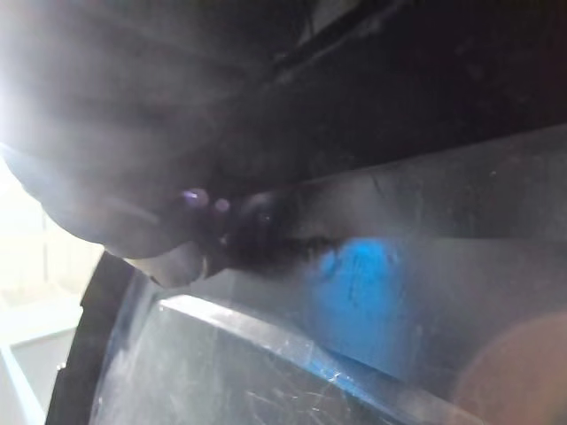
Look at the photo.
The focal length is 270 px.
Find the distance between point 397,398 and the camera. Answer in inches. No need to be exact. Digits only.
2

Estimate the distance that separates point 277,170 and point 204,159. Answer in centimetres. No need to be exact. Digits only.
4

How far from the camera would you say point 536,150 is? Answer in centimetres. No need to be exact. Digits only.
4

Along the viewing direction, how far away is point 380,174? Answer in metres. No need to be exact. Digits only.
0.06

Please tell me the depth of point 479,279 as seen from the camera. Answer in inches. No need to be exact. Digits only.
2

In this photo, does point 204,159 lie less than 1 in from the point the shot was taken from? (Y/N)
N.

